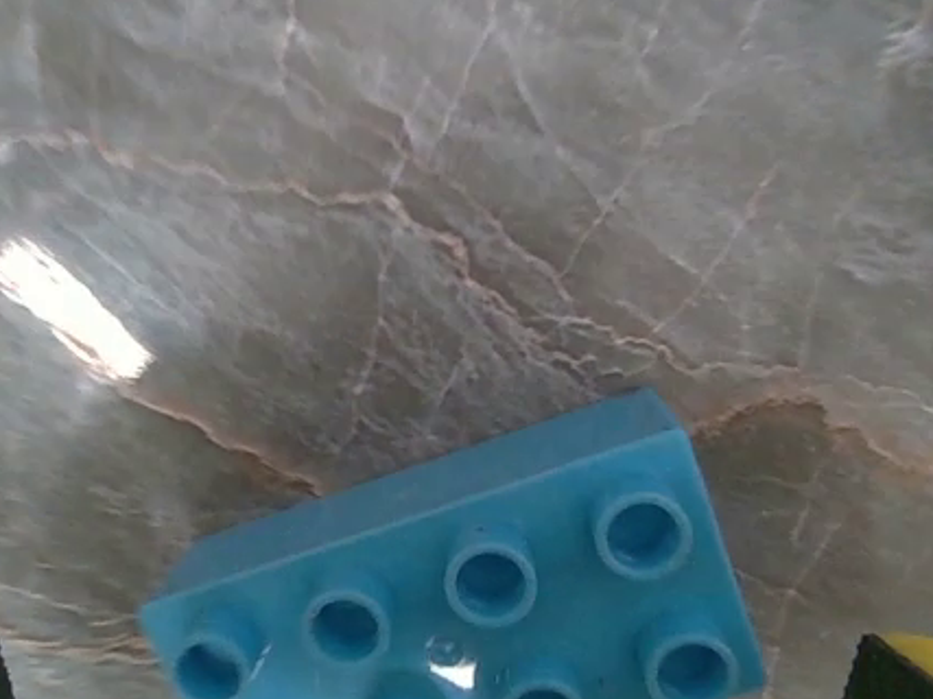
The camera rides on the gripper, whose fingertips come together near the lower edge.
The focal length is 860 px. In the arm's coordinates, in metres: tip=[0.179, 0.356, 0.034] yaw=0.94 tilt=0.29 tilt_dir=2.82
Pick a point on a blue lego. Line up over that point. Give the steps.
Blue lego: at (503, 601)
Going straight down, the gripper lands at: (425, 674)
Gap right in the picture ~ 0.009 m
Gap up in the picture ~ 0.010 m
Picture right, in the arm's axes = (cos(yaw), sin(yaw)) = (cos(0.94), sin(0.94)) = (0.590, 0.808)
Picture up, in the arm's axes = (-sin(yaw), cos(yaw)) = (-0.808, 0.590)
Move = gap right * picture right + gap up * picture up = 0.009 * (0.590, 0.808) + 0.010 * (-0.808, 0.590) = (-0.003, 0.013) m
Goal = tip + move = (0.179, 0.356) + (-0.003, 0.013) = (0.176, 0.369) m
Distance to move = sqrt((-0.003)**2 + 0.013**2) = 0.013 m
Lined up to begin with (within 0.02 m)? 0.013 < 0.02, so yes
